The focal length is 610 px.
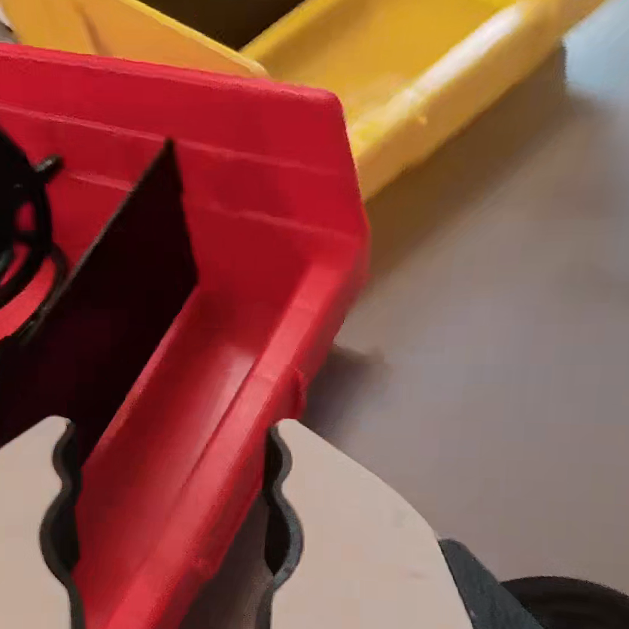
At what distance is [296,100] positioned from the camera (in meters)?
0.222

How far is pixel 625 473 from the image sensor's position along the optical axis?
245 millimetres

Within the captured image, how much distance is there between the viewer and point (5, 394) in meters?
0.186

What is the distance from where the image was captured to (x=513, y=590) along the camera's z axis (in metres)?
0.203

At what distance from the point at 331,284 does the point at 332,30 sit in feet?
0.774

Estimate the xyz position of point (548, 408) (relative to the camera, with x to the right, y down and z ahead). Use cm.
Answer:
(8.8, 4.2, 26.2)

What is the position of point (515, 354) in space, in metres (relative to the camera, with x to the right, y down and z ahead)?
(0.079, 0.022, 0.279)

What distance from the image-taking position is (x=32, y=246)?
0.757ft

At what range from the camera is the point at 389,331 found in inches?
11.39

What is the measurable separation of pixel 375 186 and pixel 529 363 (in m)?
0.101

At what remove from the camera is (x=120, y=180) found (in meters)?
0.277

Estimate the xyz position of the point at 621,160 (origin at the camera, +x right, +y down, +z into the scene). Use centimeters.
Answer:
(13.1, -5.9, 34.0)

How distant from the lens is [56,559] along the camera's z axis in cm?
8.0

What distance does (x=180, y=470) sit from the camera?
247 mm
